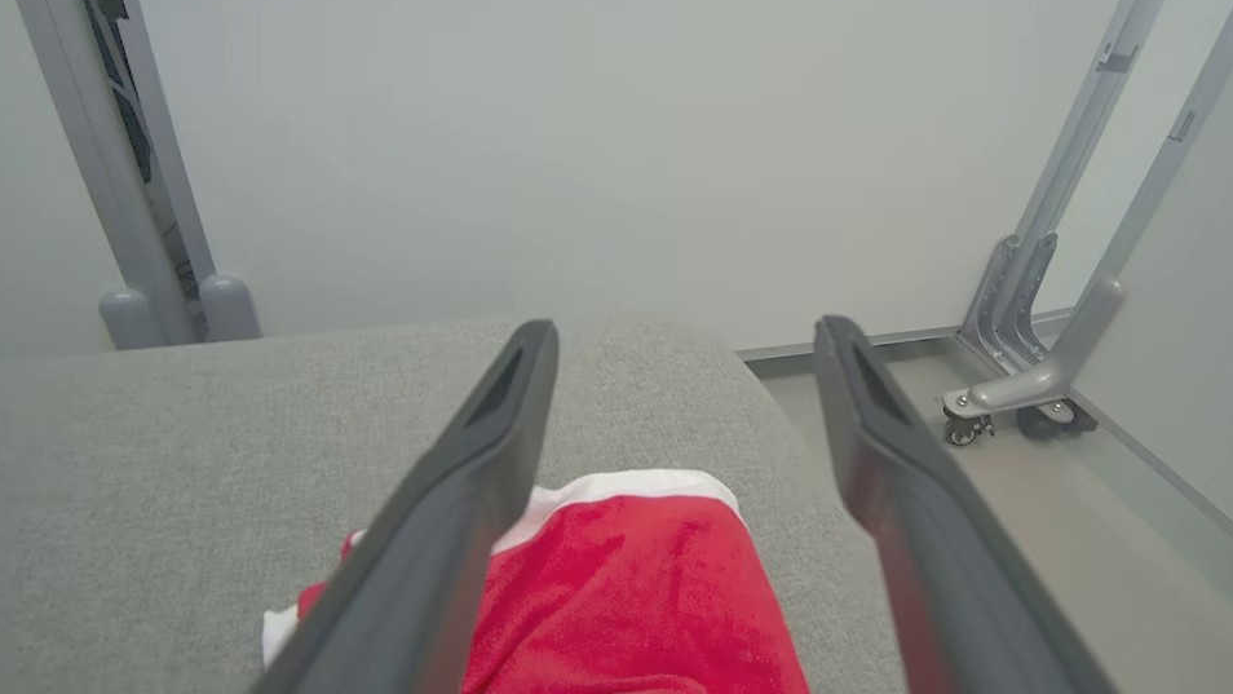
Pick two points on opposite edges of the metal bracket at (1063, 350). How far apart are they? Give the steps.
Real span ≈ 21.7 cm
Endpoints: (973, 418), (1117, 310)
Span in the image = √((1117 − 973)² + (418 − 310)²) = 180 px
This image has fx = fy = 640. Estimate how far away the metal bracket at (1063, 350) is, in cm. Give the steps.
Distance from the camera = focal length × real span / span in the image = 640 × 21.7 / 180 = 77.2 cm
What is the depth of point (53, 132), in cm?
47.4
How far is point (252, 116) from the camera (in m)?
0.52
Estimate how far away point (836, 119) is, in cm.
70.3
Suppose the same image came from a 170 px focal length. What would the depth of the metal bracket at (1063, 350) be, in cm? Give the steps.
Distance from the camera = focal length × real span / span in the image = 170 × 21.7 / 180 = 20.5 cm
